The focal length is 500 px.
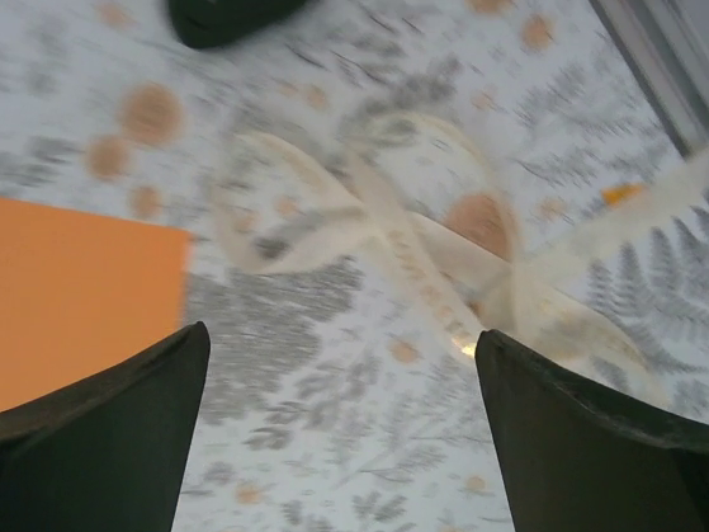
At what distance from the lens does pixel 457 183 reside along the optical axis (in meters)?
0.306

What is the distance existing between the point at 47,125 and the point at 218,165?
0.118 meters

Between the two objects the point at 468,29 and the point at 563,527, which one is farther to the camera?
the point at 468,29

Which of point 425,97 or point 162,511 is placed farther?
point 425,97

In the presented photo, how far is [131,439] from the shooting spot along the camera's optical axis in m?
0.097

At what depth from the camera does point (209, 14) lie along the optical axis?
0.285m

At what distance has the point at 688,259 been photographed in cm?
30.0

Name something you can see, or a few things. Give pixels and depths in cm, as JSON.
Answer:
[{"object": "ribbon", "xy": [421, 264], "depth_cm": 31.2}]

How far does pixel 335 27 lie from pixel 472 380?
23.4cm

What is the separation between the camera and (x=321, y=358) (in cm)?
32.1

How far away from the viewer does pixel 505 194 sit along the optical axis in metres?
0.305

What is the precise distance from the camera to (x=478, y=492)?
321mm

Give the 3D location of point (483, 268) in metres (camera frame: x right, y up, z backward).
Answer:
(0.080, -0.002, -0.309)

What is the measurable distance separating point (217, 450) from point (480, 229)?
22.5cm

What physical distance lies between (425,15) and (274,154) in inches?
4.82

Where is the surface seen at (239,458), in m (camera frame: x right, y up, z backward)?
(-0.078, -0.130, -0.331)

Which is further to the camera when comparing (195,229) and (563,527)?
(195,229)

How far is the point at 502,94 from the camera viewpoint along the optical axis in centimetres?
30.0
